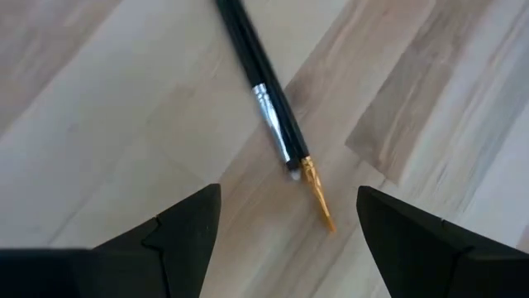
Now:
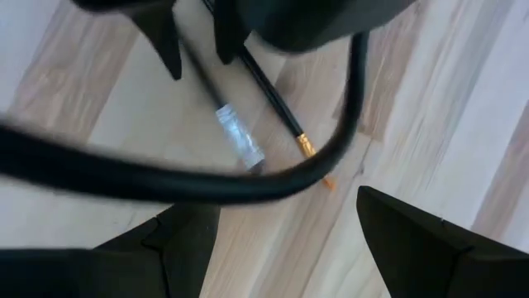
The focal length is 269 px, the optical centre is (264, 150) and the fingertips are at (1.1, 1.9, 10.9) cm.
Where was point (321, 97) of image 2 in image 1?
[336, 117]
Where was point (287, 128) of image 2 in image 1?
[289, 147]
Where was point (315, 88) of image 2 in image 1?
[331, 105]
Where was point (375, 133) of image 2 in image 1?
[391, 173]
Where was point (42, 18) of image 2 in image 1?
out of view
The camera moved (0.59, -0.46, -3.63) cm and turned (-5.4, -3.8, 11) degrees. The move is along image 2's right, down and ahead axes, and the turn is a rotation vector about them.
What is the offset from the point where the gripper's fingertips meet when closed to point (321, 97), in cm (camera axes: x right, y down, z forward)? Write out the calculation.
Same point in image 1: (336, 117)
Lens distortion: small
With the camera's turn undone = (336, 117) rotated by (5.4, 3.8, -11) degrees = (346, 75)
Disparity in x = 346 - 321 = 25 px
Pixels from centre = 346 - 264 = 82 px
Depth = (focal length * move right - pixels from centre * move ahead) / disparity = (269 * 0.59 - 82 * (-3.63)) / 25 = (158.71 - (-297.66)) / 25 = 456.37 / 25 = 18.3 cm
Right of the camera = (x - centre x) * depth / focal length = (321 - 264) * 18.3 / 269 = 3.9 cm
Down from the camera = (y - centre y) * depth / focal length = (97 - 150) * 18.3 / 269 = -3.6 cm
Offset = (right, down, depth) - fingertips = (3.9, -3.6, 18.3) - (1.1, 1.9, 10.9) = (2.8, -5.5, 7.4) cm
Is that point where the fingertips would close? no
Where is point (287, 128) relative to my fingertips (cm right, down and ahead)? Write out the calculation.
Same point in image 1: (289, 147)
Lens distortion: small
With the camera's turn undone = (289, 147) rotated by (5.4, 3.8, -11) degrees = (304, 115)
Disparity in x = 304 - 287 = 17 px
Pixels from centre = 304 - 264 = 40 px
Depth = (focal length * move right - pixels from centre * move ahead) / disparity = (269 * 0.59 - 40 * (-3.63)) / 17 = (158.71 - (-145.2)) / 17 = 303.91 / 17 = 17.9 cm
Right of the camera = (x - centre x) * depth / focal length = (287 - 264) * 17.9 / 269 = 1.5 cm
Down from the camera = (y - centre y) * depth / focal length = (128 - 150) * 17.9 / 269 = -1.5 cm
Offset = (right, down, depth) - fingertips = (1.5, -1.5, 17.9) - (1.1, 1.9, 10.9) = (0.4, -3.4, 7.0) cm
Is that point where the fingertips would close? no
